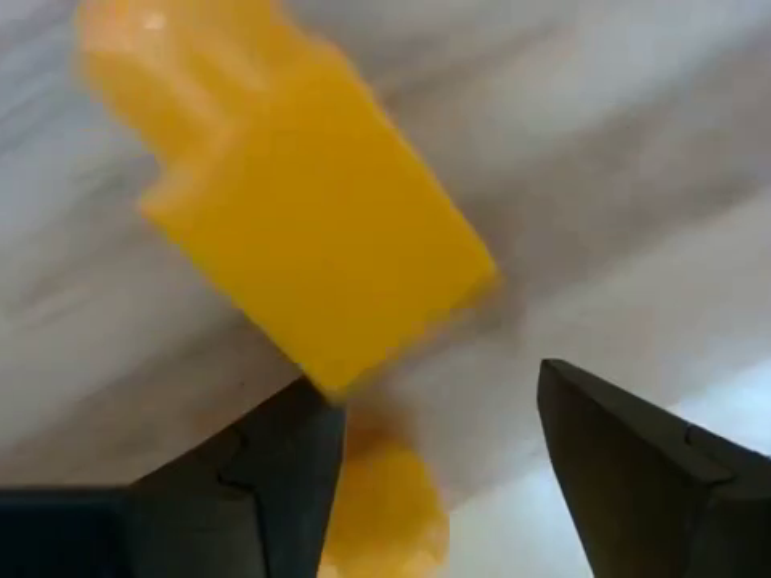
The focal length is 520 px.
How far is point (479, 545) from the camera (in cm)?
13.9
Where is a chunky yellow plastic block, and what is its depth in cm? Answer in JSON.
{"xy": [299, 203], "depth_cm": 7.4}
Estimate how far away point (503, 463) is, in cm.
12.8
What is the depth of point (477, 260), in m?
0.082
